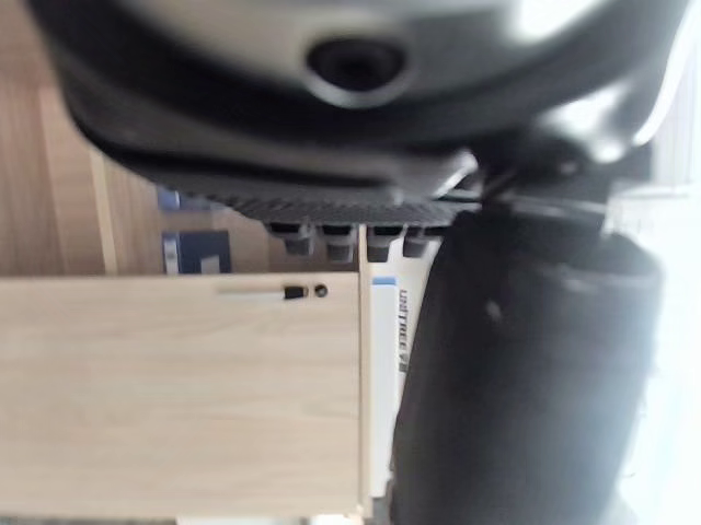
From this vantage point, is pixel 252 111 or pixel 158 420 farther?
pixel 158 420

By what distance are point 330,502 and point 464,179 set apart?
578 millimetres

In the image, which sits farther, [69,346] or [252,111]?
[69,346]

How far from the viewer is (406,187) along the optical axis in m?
0.055

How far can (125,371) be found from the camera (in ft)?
1.463

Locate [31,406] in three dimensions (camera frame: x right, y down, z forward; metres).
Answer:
(-0.477, 0.177, 0.460)

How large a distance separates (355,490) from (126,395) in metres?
0.358

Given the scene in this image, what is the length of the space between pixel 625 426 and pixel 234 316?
17.05 inches

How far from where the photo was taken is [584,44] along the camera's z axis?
0.120ft

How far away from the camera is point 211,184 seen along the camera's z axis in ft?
0.181

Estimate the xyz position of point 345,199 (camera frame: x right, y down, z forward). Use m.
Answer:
(-0.004, -0.015, 0.061)

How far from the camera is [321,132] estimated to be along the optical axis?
47mm

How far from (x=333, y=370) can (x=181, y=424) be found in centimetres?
23.5

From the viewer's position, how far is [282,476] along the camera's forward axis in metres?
0.491

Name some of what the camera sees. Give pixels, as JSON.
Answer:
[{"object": "folder", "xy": [198, 252]}]

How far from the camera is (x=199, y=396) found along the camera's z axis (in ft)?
1.496

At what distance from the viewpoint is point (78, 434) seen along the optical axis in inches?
18.53
